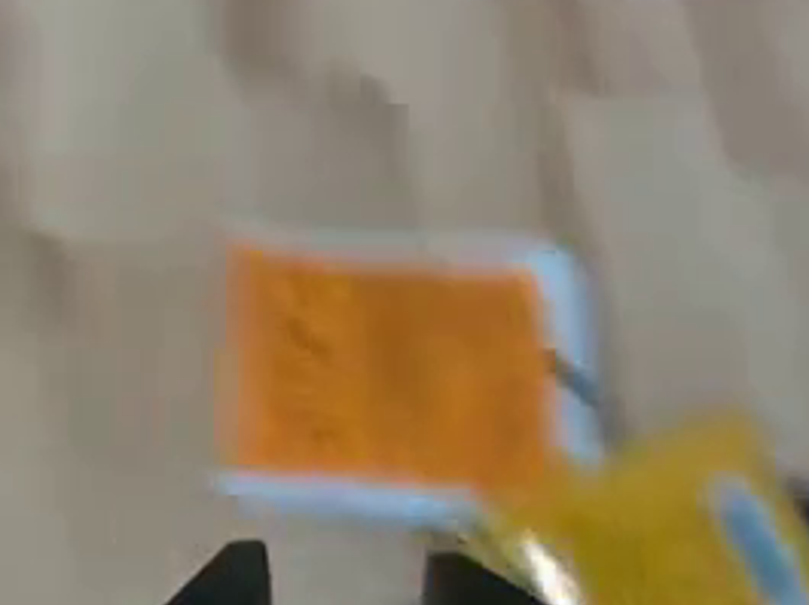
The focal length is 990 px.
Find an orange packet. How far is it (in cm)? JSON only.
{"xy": [392, 371], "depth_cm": 21.3}
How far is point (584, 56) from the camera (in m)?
0.26
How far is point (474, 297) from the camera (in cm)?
22.5
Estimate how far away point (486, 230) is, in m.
0.23
